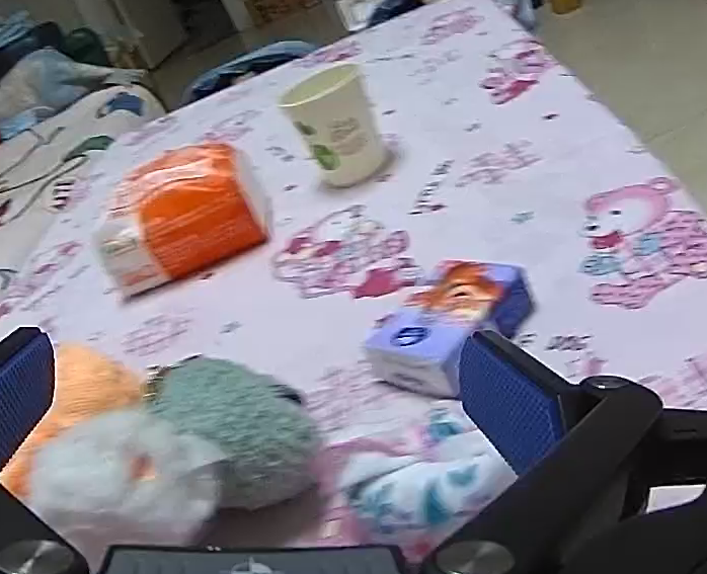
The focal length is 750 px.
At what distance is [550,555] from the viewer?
69mm

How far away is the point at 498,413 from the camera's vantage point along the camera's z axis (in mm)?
123

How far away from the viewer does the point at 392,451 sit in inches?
11.38

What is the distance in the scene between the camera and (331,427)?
0.317 meters

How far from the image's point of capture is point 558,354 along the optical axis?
0.975ft

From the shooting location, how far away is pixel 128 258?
0.498 metres

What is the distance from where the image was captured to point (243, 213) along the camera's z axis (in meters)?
0.492

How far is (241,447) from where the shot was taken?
0.270 metres
